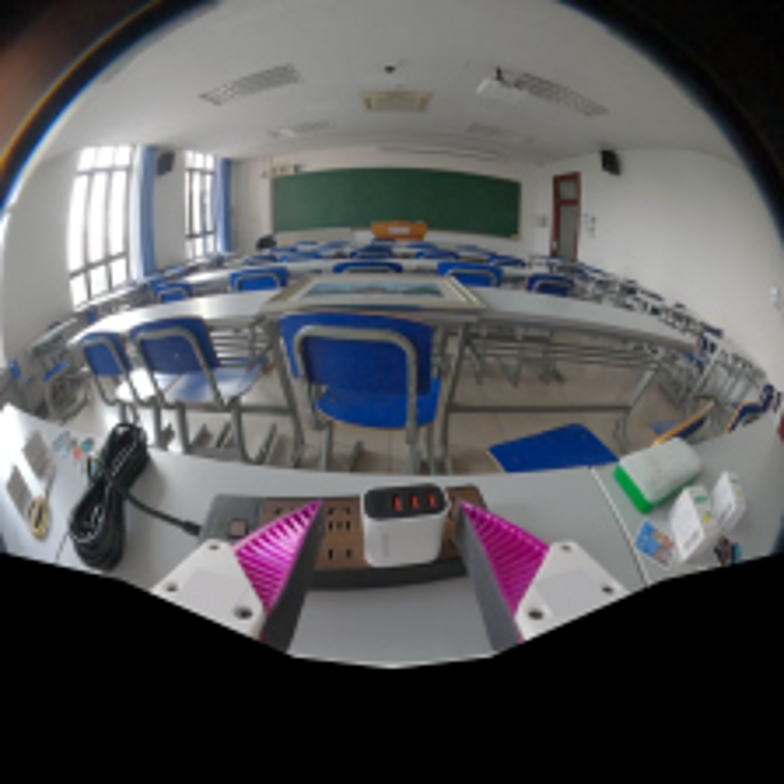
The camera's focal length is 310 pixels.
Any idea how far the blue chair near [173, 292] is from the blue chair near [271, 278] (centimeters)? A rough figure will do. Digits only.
70

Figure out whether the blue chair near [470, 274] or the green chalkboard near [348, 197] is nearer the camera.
blue chair

